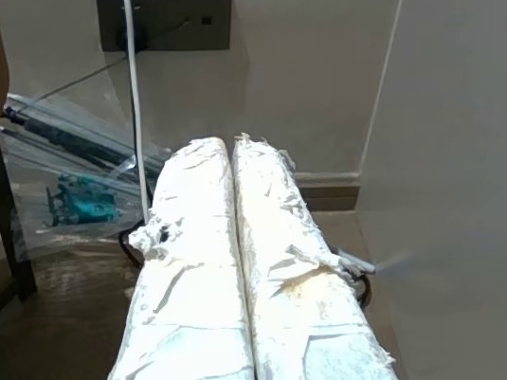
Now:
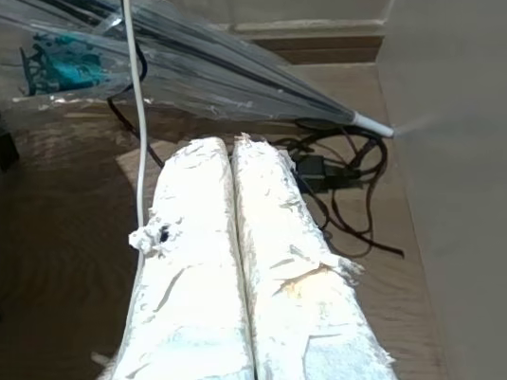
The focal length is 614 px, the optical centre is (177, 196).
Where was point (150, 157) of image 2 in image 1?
hidden
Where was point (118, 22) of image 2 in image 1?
[130, 165]
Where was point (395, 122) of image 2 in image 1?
[376, 260]
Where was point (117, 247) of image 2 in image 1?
hidden
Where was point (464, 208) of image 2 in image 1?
[437, 315]
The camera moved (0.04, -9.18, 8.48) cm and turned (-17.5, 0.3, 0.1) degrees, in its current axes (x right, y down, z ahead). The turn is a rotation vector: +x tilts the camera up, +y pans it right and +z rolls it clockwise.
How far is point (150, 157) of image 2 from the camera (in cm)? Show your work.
Same point in image 1: hidden, so can't triangulate
Depth by eye: about 84.6 cm
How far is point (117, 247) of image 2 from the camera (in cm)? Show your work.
Same point in image 1: hidden, so can't triangulate
Depth by eye: about 78.2 cm
